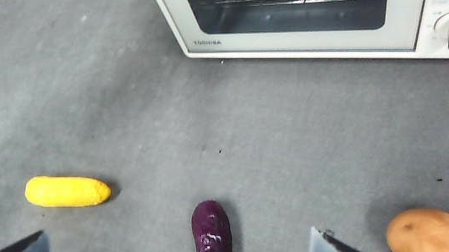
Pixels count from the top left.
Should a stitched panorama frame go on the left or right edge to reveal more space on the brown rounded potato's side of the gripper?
right
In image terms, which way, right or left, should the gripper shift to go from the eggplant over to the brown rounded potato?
right
